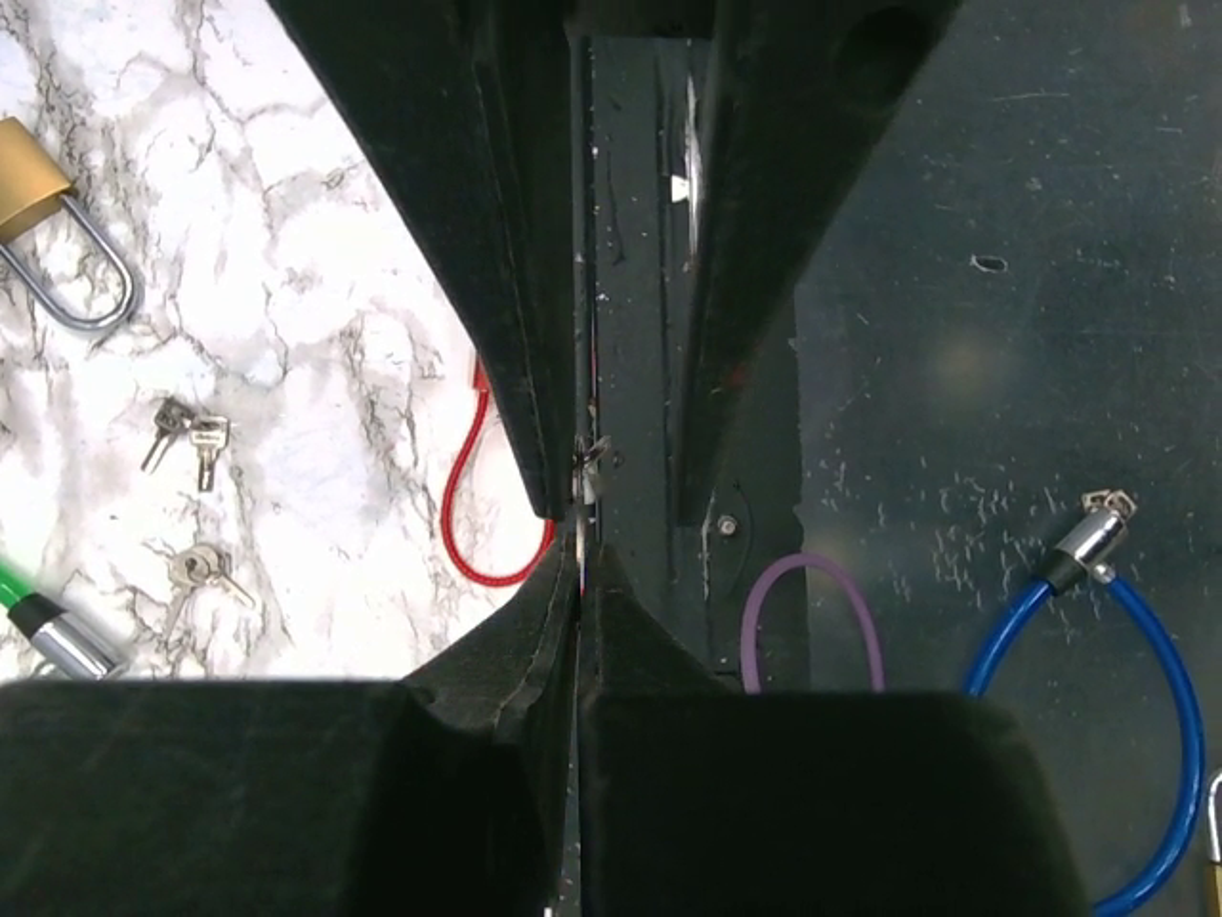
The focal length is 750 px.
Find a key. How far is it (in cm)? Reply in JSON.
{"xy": [172, 419], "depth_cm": 39.9}
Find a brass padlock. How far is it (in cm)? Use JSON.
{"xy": [35, 186], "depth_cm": 38.2}
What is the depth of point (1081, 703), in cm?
47.3
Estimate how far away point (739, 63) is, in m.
0.066
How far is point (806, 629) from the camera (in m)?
0.448
